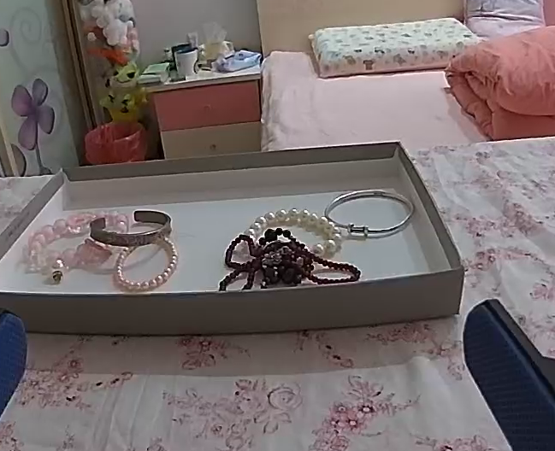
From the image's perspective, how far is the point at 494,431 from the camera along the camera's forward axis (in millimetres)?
228

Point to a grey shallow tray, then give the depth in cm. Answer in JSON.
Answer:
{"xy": [214, 313], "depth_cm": 30.2}

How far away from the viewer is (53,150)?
2.028 meters

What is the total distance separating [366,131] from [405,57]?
0.596m

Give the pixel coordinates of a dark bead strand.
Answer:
(286,263)

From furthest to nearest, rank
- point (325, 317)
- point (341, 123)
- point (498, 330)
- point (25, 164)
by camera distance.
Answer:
1. point (25, 164)
2. point (341, 123)
3. point (325, 317)
4. point (498, 330)

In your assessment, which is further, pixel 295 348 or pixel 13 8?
pixel 13 8

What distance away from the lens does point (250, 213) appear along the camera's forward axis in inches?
17.37

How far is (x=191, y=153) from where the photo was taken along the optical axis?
85.73 inches

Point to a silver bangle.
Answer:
(369, 214)

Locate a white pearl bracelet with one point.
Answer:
[299, 223]

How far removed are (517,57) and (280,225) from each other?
106.2 cm

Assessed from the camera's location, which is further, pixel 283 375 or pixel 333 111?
pixel 333 111

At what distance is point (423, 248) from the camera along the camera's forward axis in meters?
0.369

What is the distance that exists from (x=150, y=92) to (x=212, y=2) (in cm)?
53.4

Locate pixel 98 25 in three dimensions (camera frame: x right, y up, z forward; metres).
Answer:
(-0.756, 0.838, 2.027)

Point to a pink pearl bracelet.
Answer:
(147, 266)

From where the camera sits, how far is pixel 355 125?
4.784 ft

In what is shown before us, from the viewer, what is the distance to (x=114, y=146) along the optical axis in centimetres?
204.4

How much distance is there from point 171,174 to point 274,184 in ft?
0.318

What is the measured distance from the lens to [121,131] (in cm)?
218.2

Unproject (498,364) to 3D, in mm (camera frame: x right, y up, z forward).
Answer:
(44, -28, 96)
